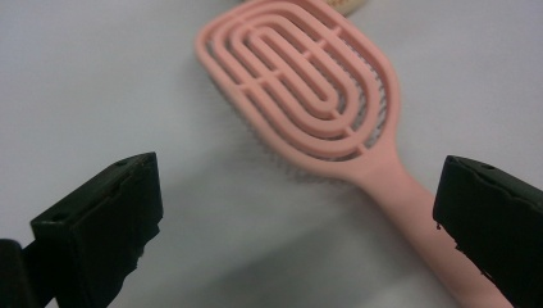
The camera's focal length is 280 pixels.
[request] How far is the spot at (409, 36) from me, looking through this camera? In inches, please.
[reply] 7.0 inches
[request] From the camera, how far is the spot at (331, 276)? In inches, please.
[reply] 5.1 inches
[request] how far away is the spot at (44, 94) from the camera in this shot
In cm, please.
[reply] 17.6 centimetres
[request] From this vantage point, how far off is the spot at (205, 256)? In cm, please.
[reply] 13.5 centimetres
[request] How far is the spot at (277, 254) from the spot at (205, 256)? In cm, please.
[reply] 3.5 centimetres
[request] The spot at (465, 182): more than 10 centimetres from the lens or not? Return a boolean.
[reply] false
